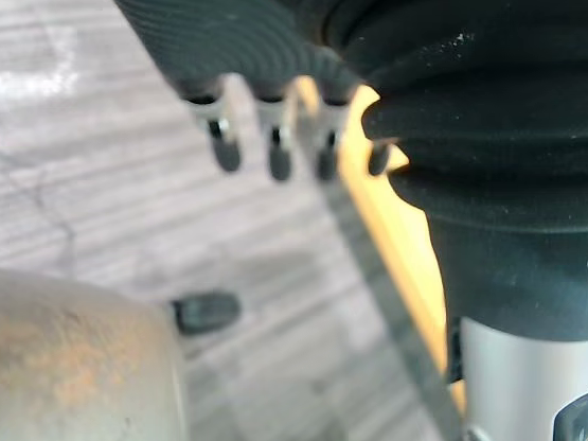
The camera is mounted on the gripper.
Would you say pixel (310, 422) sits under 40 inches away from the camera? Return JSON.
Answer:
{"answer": true}
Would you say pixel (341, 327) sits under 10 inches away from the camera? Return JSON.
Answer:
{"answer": false}
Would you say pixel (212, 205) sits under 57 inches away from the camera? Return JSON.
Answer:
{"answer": true}
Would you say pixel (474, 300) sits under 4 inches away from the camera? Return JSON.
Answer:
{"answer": true}
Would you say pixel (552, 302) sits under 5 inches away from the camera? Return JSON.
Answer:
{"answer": true}
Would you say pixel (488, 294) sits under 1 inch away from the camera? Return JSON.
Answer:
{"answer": false}
